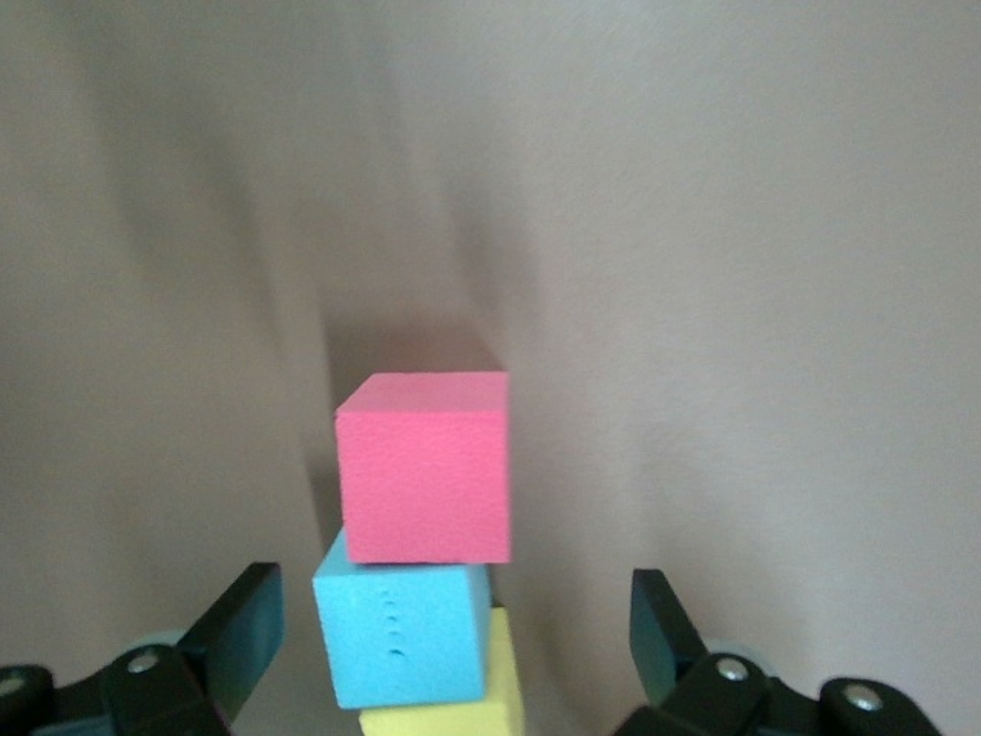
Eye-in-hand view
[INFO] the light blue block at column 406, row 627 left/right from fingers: 2.2cm left
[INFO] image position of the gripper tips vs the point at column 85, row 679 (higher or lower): higher
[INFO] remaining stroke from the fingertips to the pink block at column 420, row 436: 3.9cm
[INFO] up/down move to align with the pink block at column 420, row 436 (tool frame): 3.8cm up
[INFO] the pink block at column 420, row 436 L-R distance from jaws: 1.5cm left
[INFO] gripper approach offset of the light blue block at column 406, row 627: 5.1cm
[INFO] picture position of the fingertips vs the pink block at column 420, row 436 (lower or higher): lower
